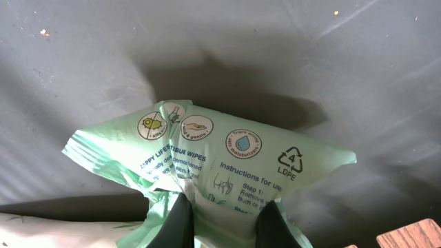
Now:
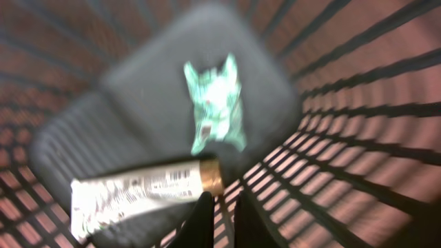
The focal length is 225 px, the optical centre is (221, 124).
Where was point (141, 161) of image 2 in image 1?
[84, 191]
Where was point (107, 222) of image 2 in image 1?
out of view
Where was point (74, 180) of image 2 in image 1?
out of view
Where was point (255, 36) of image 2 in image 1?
out of view
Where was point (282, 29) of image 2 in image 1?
out of view
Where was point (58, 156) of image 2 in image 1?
out of view
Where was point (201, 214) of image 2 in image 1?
on the gripper
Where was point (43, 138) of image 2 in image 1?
out of view
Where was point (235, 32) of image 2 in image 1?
out of view
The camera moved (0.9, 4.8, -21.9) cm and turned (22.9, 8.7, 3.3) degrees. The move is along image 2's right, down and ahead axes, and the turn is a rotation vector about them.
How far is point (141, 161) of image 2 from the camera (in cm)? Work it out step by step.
Same point in image 1: (84, 191)
Lens distortion: small
With the camera's turn undone = (84, 191) rotated by (-22.9, -8.7, -3.3) degrees = (-8, 343)
Disparity in y = 343 - 161 = 182 px
Pixels from centre = 343 - 124 = 219 px
Depth = (focal length * move down - pixels from centre * move ahead) / disparity = (225 * 4.8 - 219 * (-21.9)) / 182 = (1080 - (-4796.1)) / 182 = 5876.1 / 182 = 32.3 cm
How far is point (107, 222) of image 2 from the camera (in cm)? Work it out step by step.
Same point in image 1: out of view, so can't triangulate
Depth ~ 29.3 cm
